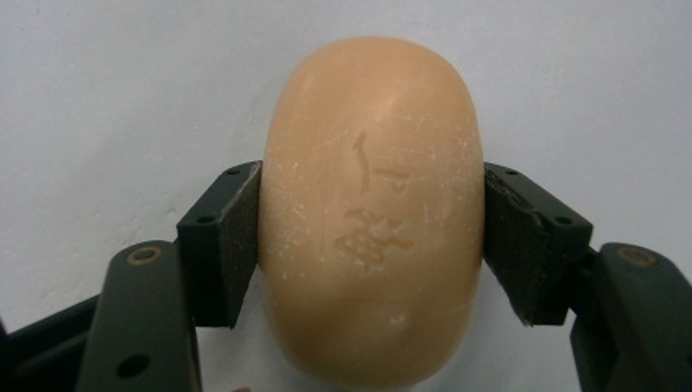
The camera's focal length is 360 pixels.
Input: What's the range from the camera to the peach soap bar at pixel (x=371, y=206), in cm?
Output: 7.6 cm
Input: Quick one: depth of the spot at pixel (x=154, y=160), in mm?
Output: 109 mm
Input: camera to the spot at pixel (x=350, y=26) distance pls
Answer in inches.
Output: 4.6 in
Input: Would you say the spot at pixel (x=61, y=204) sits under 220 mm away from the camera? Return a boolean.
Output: true
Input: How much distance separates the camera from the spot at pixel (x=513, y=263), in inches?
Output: 3.2 in
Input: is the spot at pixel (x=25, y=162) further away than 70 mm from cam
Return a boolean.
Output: true
